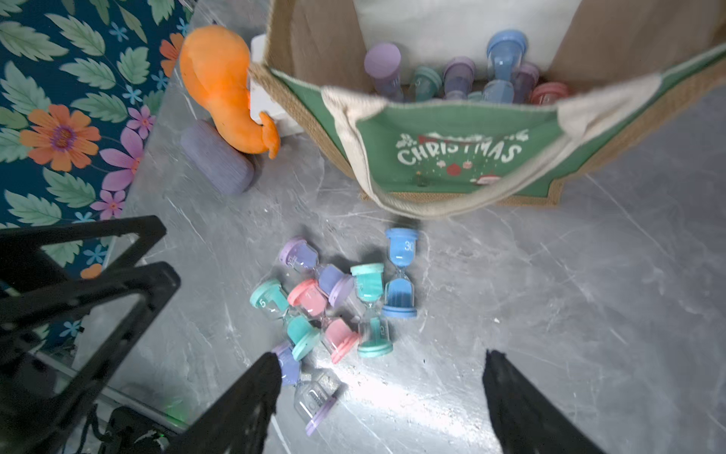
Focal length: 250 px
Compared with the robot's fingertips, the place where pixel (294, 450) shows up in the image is lower.
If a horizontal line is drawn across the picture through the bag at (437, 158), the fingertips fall below it.
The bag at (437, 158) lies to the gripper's right.
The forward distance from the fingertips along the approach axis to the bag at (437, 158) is 142mm.
